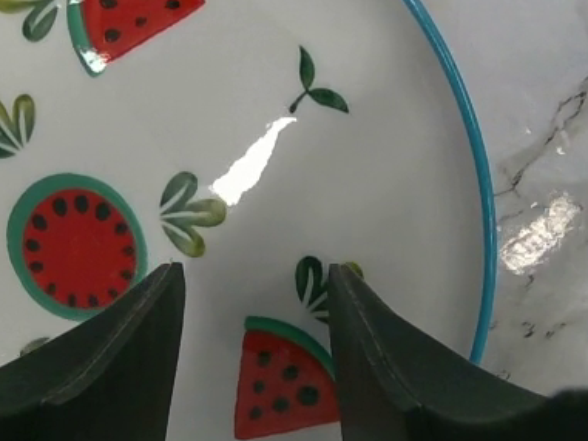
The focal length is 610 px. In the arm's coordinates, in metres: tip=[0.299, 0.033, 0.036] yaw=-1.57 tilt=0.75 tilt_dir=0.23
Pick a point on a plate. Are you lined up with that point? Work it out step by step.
Plate: at (90, 56)
Where the gripper would land if lowered straight down: (265, 268)
Offset right in the image ≈ -0.046 m
Offset up in the image ≈ 0.055 m
Image right, in the arm's axes = (cos(yaw), sin(yaw)) = (cos(-1.57), sin(-1.57)) = (0.001, -1.000)
Image up, in the arm's axes = (-sin(yaw), cos(yaw)) = (1.000, 0.001)
Move = offset right × image right + offset up × image up = -0.046 × (0.001, -1.000) + 0.055 × (1.000, 0.001) = (0.055, 0.046) m
Target = tip + move = (0.299, 0.033) + (0.055, 0.046) = (0.354, 0.079) m
Length of the move = √(0.055² + 0.046²) = 0.072 m
Lined up (within 0.02 m)? 0.072 ≥ 0.02, so no
